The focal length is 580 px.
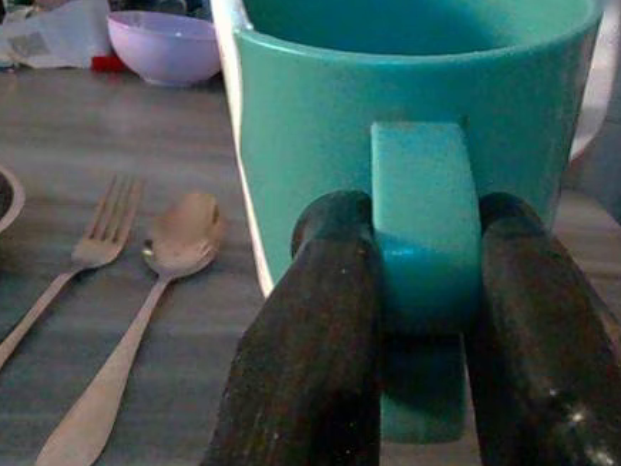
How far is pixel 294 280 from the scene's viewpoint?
7.2 cm

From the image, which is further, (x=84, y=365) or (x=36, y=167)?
(x=36, y=167)

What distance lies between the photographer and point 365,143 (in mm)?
95

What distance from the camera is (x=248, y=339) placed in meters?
0.067

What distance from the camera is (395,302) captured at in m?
0.077

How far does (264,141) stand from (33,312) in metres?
0.191

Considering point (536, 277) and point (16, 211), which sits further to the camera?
point (16, 211)

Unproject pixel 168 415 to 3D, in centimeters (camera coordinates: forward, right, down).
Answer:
(22.4, -5.3, 6.7)

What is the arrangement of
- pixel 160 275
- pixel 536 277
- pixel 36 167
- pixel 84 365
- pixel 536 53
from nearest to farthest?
pixel 536 277
pixel 536 53
pixel 84 365
pixel 160 275
pixel 36 167

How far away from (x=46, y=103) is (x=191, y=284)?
0.314m

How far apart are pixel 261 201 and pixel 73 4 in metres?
0.629

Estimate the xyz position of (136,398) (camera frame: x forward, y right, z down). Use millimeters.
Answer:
(229, -66, 62)

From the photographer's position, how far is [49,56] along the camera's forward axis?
628mm

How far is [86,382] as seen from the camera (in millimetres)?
232

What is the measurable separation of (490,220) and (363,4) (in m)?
0.102

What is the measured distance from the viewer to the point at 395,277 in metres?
0.075

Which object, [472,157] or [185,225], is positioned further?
[185,225]

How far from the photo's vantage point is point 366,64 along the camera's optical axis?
0.086 meters

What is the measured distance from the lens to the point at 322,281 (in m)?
0.069

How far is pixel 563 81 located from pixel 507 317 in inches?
2.14

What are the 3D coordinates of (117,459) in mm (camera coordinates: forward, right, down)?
(205, -65, 76)

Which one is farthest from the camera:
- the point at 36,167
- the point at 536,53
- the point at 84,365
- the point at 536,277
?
the point at 36,167

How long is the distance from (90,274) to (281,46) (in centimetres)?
23.2
